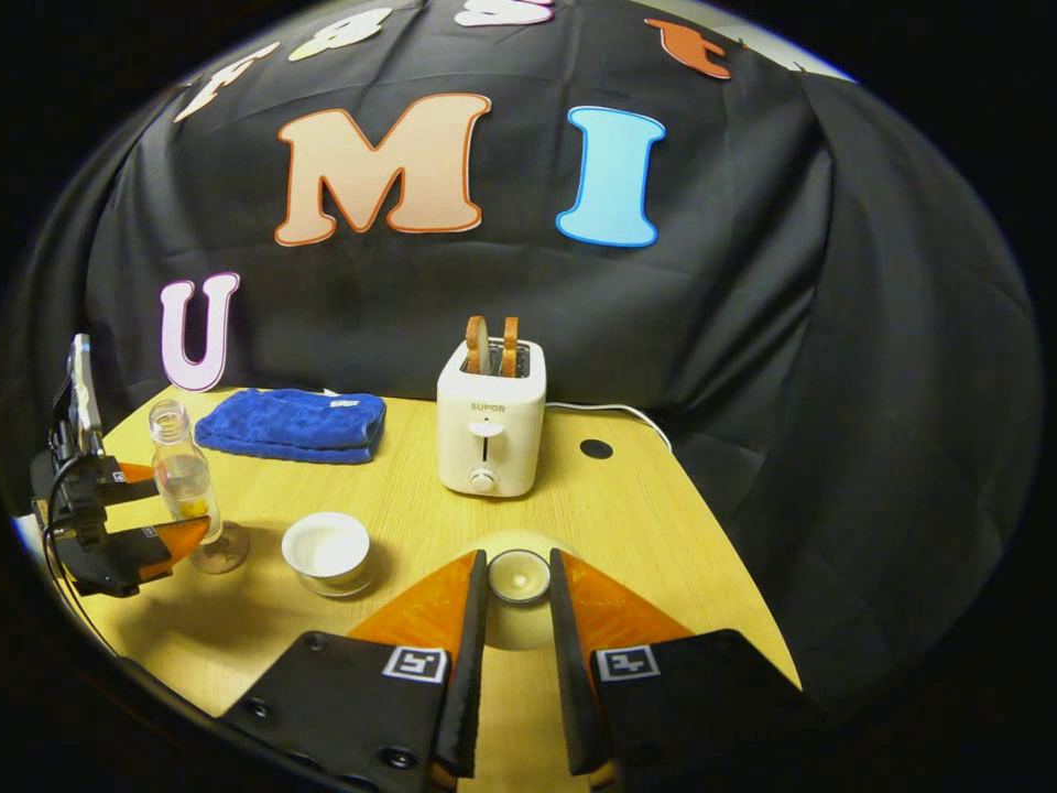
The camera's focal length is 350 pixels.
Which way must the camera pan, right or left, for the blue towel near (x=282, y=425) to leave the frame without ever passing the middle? right
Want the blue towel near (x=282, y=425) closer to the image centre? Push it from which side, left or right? left
